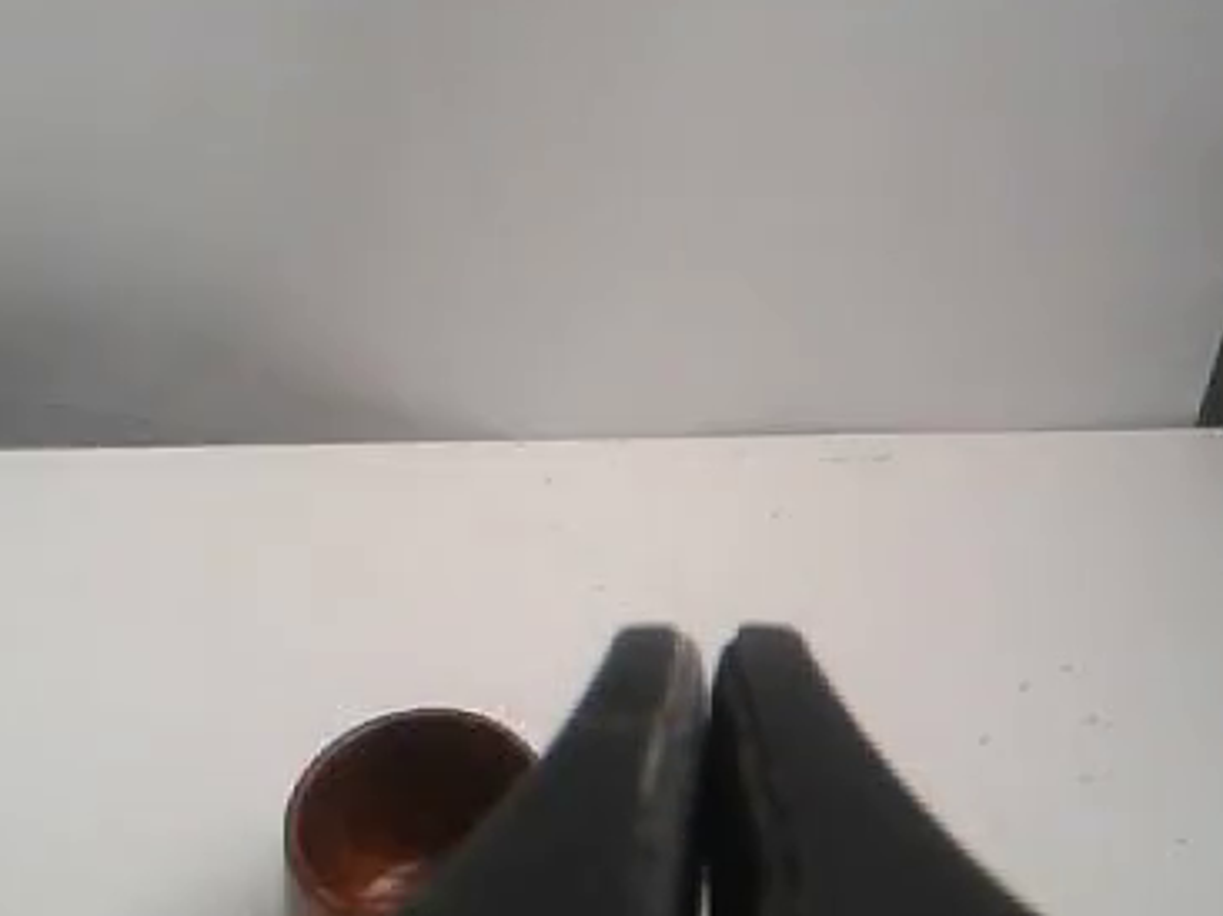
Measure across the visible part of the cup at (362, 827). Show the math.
Real span ≈ 6.7 cm
Edges: (287, 907), (470, 712)
Span in the image = √((470 − 287)² + (907 − 712)²) = 267 px
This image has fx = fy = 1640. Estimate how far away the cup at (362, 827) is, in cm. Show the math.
Depth = focal length × real span ÷ span in the image = 1640 × 6.7 ÷ 267 = 41.2 cm
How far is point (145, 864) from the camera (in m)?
0.501
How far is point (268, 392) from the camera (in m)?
0.695
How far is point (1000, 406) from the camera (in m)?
0.711
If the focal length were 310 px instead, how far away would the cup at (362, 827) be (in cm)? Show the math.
Depth = focal length × real span ÷ span in the image = 310 × 6.7 ÷ 267 = 7.8 cm
